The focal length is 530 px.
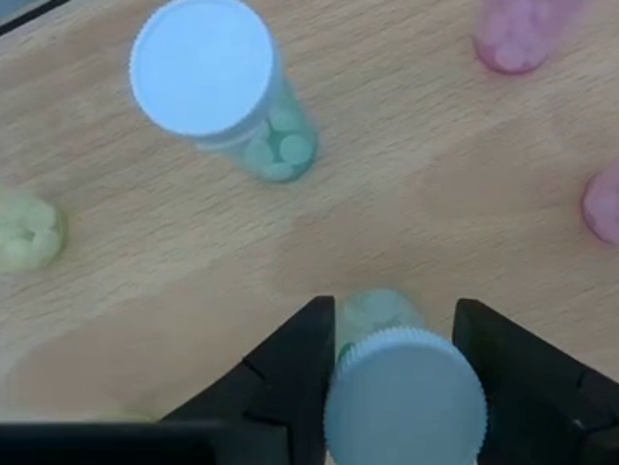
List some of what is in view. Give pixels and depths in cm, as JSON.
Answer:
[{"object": "green medicine bottle", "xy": [376, 316], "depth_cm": 13.7}]

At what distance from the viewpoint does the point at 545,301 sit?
14.1cm

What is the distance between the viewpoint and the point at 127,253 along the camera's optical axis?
0.532 feet

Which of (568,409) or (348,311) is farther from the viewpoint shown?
(348,311)

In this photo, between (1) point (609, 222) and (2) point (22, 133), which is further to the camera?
(2) point (22, 133)

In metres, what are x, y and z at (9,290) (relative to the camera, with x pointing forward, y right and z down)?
(0.168, -0.091, 0.018)

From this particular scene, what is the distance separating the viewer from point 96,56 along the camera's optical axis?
16.8 centimetres

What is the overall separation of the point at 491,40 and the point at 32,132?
0.455 ft

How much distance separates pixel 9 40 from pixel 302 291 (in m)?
0.12

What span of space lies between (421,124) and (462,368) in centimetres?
8.6

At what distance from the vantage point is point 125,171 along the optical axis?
0.16 meters

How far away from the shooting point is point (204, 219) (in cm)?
15.9

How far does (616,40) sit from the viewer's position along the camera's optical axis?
14.2 cm

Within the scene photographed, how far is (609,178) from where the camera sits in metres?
0.12

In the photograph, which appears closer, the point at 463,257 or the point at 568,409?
the point at 568,409

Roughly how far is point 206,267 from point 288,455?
0.327ft

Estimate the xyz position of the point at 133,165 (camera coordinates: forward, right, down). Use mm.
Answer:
(164, -52, -20)

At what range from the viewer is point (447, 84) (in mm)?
149
